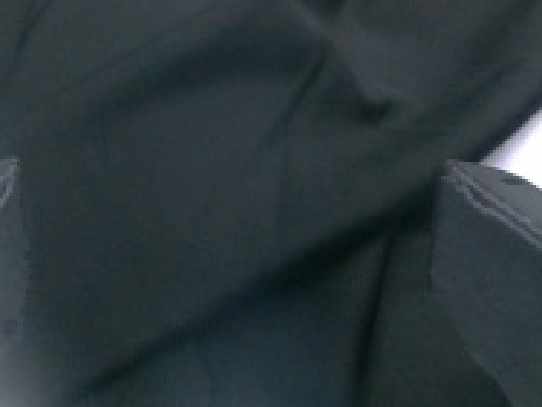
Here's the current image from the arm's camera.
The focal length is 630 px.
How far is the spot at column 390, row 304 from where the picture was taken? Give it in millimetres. 145
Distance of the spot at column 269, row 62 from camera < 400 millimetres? Yes.
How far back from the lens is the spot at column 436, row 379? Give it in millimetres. 130
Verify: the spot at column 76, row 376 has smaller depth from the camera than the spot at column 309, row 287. Yes.
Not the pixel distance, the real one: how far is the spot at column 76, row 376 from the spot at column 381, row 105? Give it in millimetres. 106
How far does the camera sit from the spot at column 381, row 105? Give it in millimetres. 174
